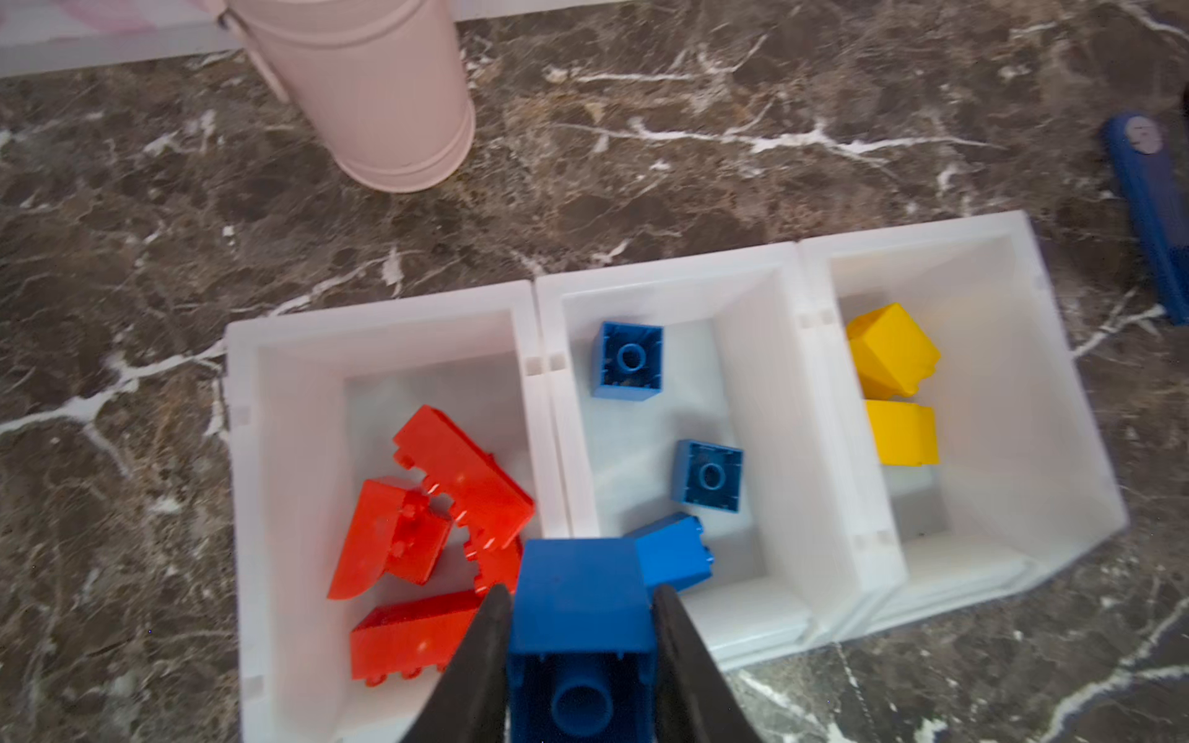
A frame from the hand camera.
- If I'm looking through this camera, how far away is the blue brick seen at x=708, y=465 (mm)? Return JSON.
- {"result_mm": 226}
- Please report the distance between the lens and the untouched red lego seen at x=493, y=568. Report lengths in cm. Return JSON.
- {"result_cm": 19.8}
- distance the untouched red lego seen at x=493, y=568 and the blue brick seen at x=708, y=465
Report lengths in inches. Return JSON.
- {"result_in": 4.7}
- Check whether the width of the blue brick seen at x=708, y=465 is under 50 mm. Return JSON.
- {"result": true}
